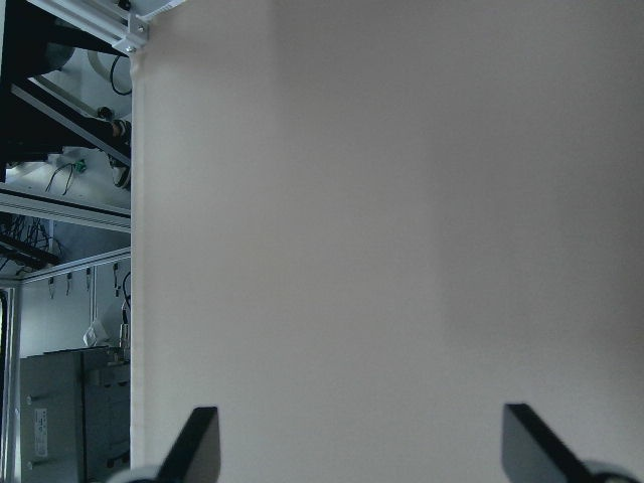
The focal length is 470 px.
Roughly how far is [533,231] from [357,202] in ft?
0.415

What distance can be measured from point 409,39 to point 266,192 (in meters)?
0.168

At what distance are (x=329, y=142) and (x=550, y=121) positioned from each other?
0.164 meters

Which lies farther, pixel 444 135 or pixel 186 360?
pixel 186 360

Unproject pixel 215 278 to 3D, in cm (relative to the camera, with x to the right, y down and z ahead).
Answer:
(-9.6, 3.1, 42.1)

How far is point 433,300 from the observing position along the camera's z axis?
0.312 m

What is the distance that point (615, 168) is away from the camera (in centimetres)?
27.2

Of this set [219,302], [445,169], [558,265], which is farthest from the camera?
[219,302]

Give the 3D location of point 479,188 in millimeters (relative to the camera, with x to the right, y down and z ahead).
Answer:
(104, -37, 310)

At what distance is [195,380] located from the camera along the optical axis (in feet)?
1.364

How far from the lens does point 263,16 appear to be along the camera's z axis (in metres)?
0.452

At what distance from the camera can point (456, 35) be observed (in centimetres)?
34.3

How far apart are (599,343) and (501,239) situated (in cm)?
8.0

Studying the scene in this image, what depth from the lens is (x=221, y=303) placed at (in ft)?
1.355

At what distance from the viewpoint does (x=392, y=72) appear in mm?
366

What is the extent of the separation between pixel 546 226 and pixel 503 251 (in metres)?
0.029

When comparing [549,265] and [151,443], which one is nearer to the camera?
[549,265]

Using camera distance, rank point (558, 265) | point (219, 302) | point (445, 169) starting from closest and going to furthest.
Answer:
point (558, 265) < point (445, 169) < point (219, 302)

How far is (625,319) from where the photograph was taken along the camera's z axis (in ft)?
0.843

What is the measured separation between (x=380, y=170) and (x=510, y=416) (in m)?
0.238

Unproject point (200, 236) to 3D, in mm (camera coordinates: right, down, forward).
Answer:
(-114, -7, 440)

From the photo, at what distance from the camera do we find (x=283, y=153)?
40.4 cm

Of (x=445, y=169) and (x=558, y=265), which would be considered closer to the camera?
(x=558, y=265)
